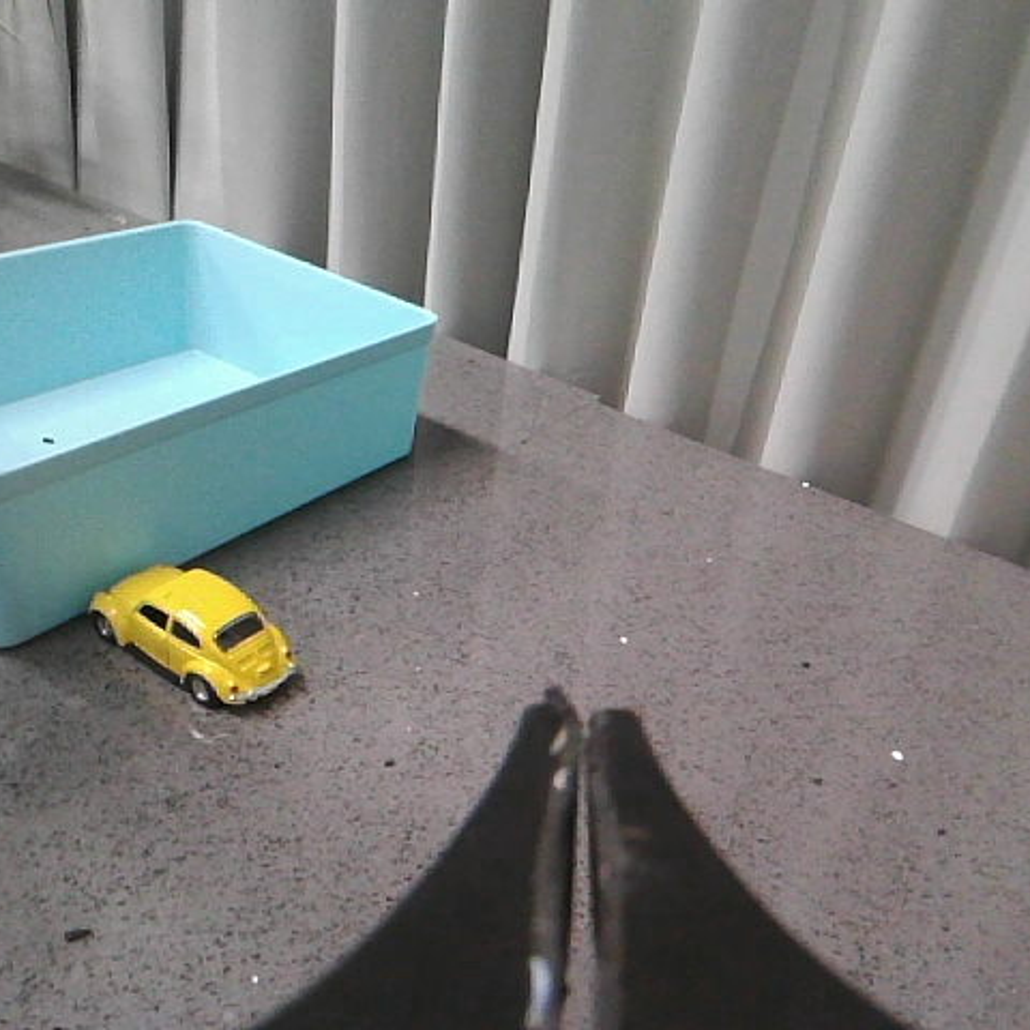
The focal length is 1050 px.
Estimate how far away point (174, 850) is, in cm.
42.2
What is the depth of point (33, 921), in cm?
38.5
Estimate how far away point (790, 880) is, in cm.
45.3
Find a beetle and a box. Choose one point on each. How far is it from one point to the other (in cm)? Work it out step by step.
Beetle: at (192, 629), depth ≈ 48.9 cm
Box: at (157, 462), depth ≈ 52.5 cm
Gap across the image ≈ 8.4 cm
Depth gap = 52.5 - 48.9 = 3.6 cm
Total distance = √(gap across the image² + depth gap²) = √(8.4² + 3.6²) = 9.1 cm
